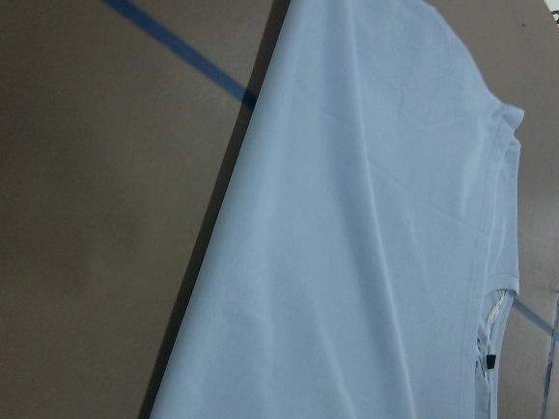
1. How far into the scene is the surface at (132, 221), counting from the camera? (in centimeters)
Approximately 23cm.
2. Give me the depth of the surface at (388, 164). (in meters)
Approximately 0.36m.
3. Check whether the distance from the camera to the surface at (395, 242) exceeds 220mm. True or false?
True.
